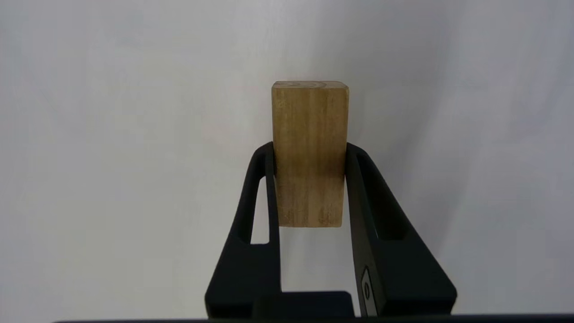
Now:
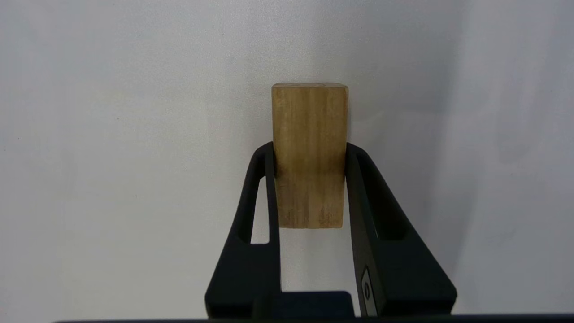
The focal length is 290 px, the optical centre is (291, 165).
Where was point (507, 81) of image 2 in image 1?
[511, 98]
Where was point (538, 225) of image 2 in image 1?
[516, 229]
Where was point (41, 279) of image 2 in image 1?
[43, 224]
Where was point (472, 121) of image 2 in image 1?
[476, 128]
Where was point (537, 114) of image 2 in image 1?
[531, 130]
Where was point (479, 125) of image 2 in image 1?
[481, 133]
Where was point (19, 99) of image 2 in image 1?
[58, 43]
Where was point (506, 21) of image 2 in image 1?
[519, 45]
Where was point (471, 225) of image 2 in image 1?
[460, 222]
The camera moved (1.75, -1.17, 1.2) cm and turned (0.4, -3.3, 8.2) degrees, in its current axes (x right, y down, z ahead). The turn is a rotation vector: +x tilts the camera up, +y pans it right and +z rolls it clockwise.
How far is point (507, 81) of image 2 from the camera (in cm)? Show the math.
In image 1: (511, 98)
Lens distortion: small
With the camera's turn undone = (511, 98) rotated by (-0.4, 3.3, -8.2) degrees = (526, 64)
Parallax in x = 526 − 507 = 19 px
Pixels from centre = 526 − 291 = 235 px
Depth = (focal length × move right − pixels from centre × move ahead) / parallax = (290 × 1.75 − 235 × 1.2) / 19 = (507.5 − 282) / 19 = 225.5 / 19 = 11.9 cm
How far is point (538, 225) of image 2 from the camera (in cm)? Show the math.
In image 1: (516, 229)
Lens distortion: small
With the camera's turn undone = (516, 229) rotated by (-0.4, 3.3, -8.2) degrees = (552, 199)
Parallax in y = 199 − 225 = -26 px
Pixels from centre = 199 − 165 = 34 px
Depth = (focal length × move down − pixels from centre × move ahead) / parallax = (290 × (-1.17) − 34 × 1.2) / (-26) = (-339.3 − 40.8) / (-26) = -380.1 / (-26) = 14.6 cm
